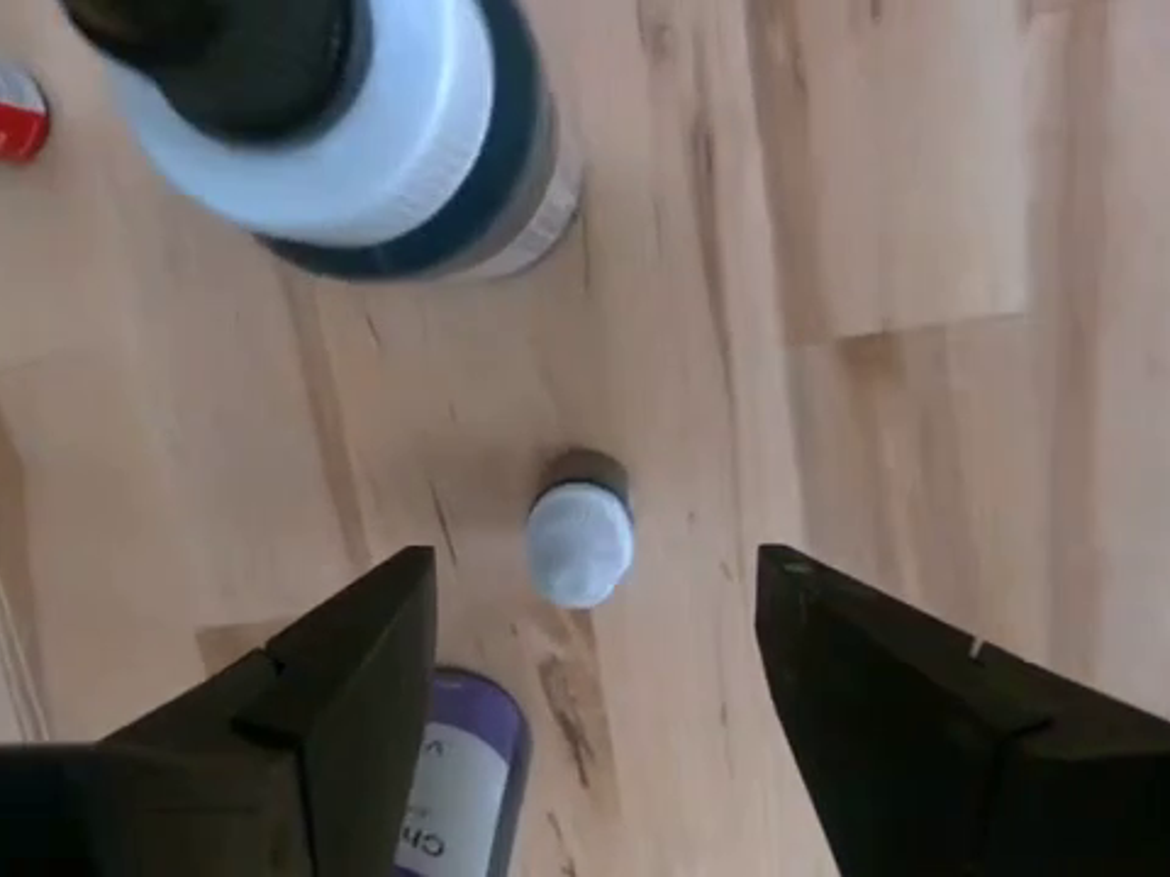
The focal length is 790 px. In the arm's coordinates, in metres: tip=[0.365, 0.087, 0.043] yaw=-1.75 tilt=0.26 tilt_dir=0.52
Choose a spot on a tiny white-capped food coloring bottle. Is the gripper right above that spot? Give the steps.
Tiny white-capped food coloring bottle: at (578, 537)
Going straight down, the gripper lands at: (611, 550)
Error right in the image ≈ -0.005 m
Error up in the image ≈ 0.002 m
Image right, in the arm's axes = (cos(yaw), sin(yaw)) = (cos(-1.75), sin(-1.75)) = (-0.178, -0.984)
Image up, in the arm's axes = (-sin(yaw), cos(yaw)) = (0.984, -0.178)
Move = error right × image right + error up × image up = -0.005 × (-0.178, -0.984) + 0.002 × (0.984, -0.178) = (0.003, 0.005) m
Goal = tip + move = (0.365, 0.087) + (0.003, 0.005) = (0.368, 0.092) m
Distance to move = √(0.003² + 0.005²) = 0.006 m
Lined up (within 0.02 m)? 0.006 < 0.02, so yes
